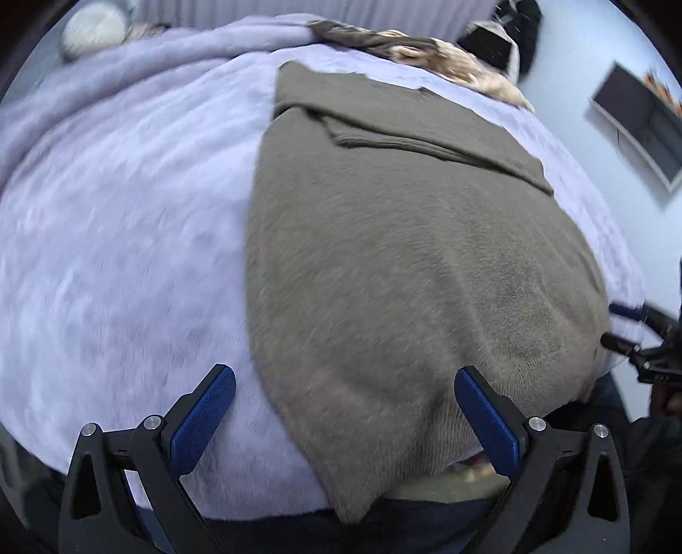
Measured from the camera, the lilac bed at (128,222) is 5 in away.
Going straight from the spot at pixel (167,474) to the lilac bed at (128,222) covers 6 in.
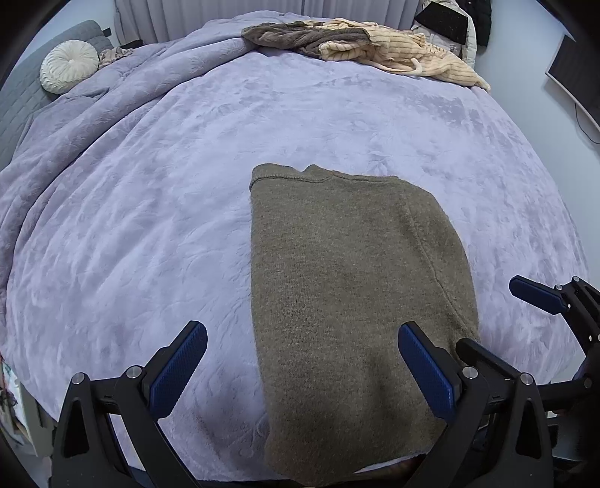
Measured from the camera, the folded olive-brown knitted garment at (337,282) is 7 in away.
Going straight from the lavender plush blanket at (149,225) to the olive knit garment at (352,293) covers 9 in.
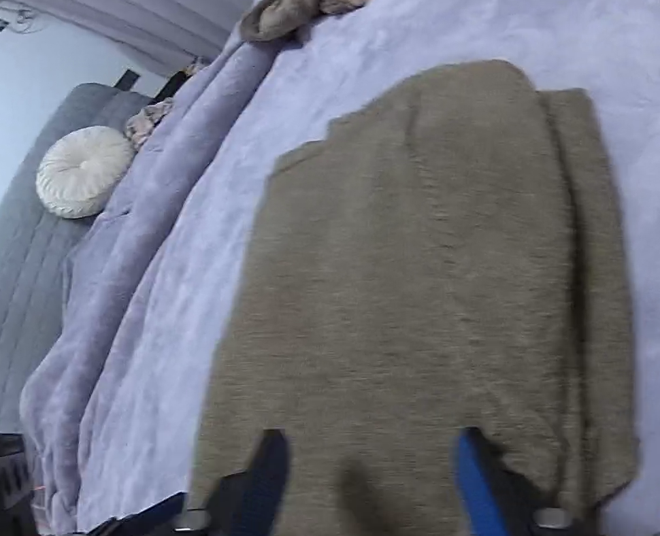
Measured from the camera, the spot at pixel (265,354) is 7 in away.
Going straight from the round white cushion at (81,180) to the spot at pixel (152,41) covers 44 in.
